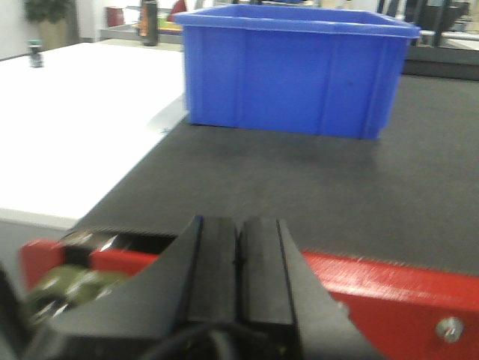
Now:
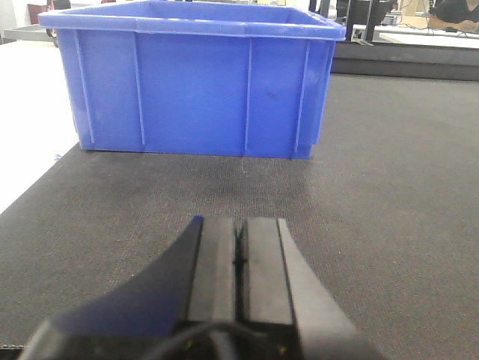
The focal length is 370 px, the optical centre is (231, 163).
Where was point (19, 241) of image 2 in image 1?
[163, 176]
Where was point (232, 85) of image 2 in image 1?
[316, 74]
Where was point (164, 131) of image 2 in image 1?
[256, 110]
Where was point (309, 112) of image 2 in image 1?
[381, 99]
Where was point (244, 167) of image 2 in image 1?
[320, 142]
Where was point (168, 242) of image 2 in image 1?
[268, 186]
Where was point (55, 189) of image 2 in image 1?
[177, 147]
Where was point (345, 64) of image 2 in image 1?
[413, 65]
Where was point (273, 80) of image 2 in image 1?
[352, 71]
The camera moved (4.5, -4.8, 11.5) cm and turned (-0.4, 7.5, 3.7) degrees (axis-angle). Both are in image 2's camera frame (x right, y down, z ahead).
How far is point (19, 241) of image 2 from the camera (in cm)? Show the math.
In image 1: (163, 176)
Lens distortion: small
With the camera's turn undone = (163, 176) rotated by (0.4, -7.5, -3.7) degrees = (112, 180)
Parallax in x = 112 − 19 = 93 px
Pixels from centre = 112 − 231 = -119 px
Depth = (focal length × move right − pixels from centre × move ahead) / parallax = (370 × 4.5 − (-119) × 11.5) / 93 = (1665 − (-1368.5)) / 93 = 3033.5 / 93 = 32.6 cm
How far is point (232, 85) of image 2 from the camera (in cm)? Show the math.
In image 1: (316, 74)
Lens distortion: small
With the camera's turn undone = (316, 74) rotated by (0.4, -7.5, -3.7) degrees = (261, 69)
Parallax in x = 261 − 232 = 29 px
Pixels from centre = 261 − 231 = 30 px
Depth = (focal length × move right − pixels from centre × move ahead) / parallax = (370 × 4.5 − 30 × 11.5) / 29 = (1665 − 345) / 29 = 1320 / 29 = 45.5 cm
